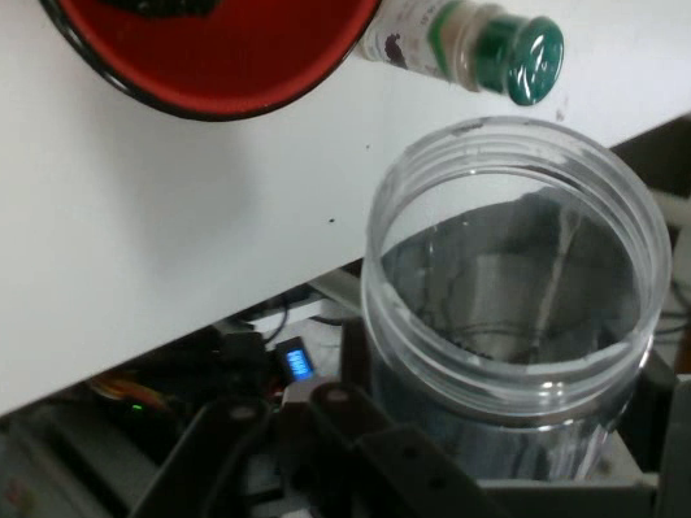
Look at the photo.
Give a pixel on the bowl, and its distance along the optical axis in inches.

(285, 68), 12 inches

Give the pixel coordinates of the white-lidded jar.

White-lidded jar not visible

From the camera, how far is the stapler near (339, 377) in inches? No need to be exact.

Stapler not found

